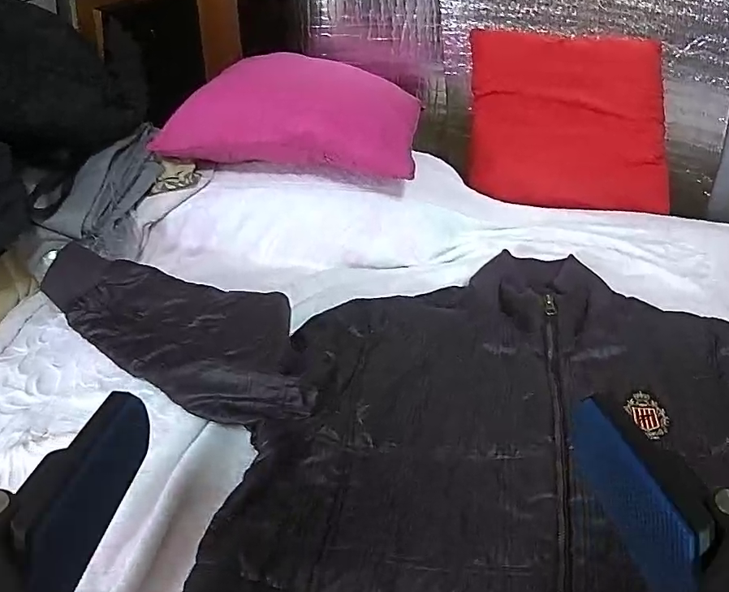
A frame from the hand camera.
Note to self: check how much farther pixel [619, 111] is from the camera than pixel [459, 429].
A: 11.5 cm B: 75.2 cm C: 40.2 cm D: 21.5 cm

C

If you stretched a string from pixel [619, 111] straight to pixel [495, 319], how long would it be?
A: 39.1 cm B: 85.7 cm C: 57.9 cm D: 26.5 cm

C

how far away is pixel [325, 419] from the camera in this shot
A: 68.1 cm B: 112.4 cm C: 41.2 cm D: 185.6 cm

C

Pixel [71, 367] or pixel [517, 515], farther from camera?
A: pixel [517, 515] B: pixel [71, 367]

B

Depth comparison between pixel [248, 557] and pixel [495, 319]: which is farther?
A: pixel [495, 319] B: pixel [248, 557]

A

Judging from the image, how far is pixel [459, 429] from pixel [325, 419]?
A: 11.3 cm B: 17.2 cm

A

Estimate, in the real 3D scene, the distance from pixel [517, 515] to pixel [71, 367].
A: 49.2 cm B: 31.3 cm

A

